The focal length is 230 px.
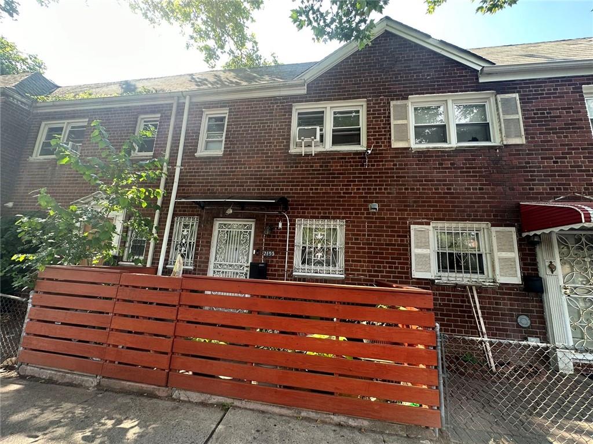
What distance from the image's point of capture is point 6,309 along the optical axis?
587cm

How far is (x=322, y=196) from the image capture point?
231 inches

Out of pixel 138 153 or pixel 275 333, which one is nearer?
pixel 275 333

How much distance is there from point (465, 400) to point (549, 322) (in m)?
2.70

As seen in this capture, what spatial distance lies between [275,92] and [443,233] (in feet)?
18.6

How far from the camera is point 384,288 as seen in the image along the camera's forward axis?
2.77 metres

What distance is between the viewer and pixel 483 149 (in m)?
5.41

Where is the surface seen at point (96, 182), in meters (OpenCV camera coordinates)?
(-3.81, -0.75, 4.46)

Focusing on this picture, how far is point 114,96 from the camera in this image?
24.7 ft

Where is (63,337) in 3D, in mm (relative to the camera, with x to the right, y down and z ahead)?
(-3408, 1689, 3434)

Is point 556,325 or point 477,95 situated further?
point 477,95

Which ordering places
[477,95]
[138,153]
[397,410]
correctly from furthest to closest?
[138,153]
[477,95]
[397,410]

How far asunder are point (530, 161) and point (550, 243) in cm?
183

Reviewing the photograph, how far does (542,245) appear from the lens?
4773 mm

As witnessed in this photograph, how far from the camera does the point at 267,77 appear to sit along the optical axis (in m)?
7.43

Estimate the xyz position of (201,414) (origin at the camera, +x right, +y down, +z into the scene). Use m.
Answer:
(-1.09, 2.20, 2.69)

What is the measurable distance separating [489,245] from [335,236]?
327 cm

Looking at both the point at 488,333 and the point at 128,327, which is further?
the point at 488,333

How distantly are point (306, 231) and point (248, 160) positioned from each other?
258 centimetres

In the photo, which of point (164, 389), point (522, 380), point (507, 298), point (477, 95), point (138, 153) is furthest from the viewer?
point (138, 153)

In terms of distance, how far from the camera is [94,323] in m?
3.38

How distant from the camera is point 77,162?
435cm

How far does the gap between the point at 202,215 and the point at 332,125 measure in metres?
4.27
